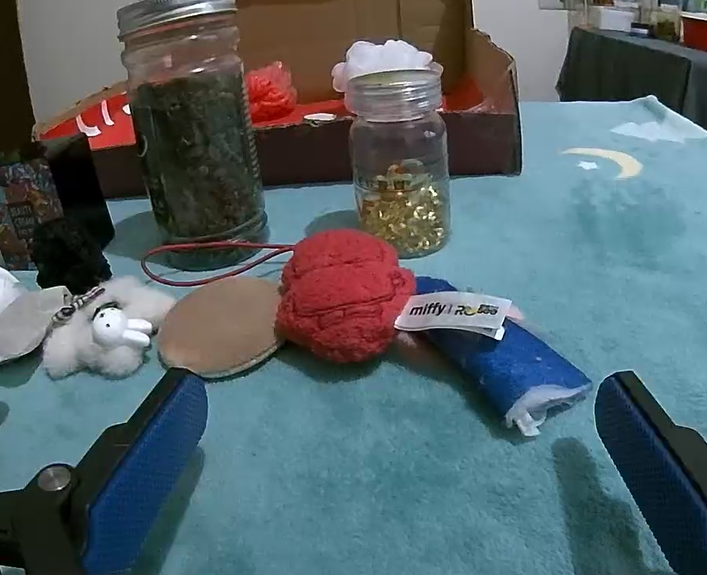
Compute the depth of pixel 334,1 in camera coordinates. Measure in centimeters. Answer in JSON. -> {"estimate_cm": 45.9}
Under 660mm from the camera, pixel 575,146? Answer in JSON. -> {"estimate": true}
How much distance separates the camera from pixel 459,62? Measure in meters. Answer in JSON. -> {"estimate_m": 0.477}
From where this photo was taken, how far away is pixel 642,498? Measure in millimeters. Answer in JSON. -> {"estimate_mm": 80}
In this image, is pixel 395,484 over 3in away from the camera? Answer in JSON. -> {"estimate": true}
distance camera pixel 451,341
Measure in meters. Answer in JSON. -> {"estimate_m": 0.145}
